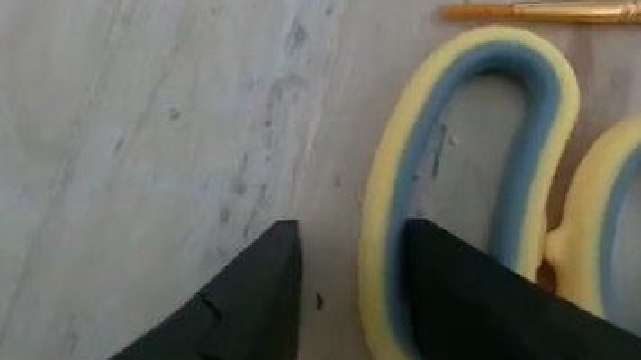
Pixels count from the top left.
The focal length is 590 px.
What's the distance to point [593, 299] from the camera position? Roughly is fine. 9 centimeters
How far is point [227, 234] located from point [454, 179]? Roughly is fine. 4 centimeters
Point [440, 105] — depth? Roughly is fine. 9 centimeters
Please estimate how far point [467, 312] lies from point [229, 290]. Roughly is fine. 3 centimeters
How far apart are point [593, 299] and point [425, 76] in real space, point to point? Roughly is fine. 4 centimeters
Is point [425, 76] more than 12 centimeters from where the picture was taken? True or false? false
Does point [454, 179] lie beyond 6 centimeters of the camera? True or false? true
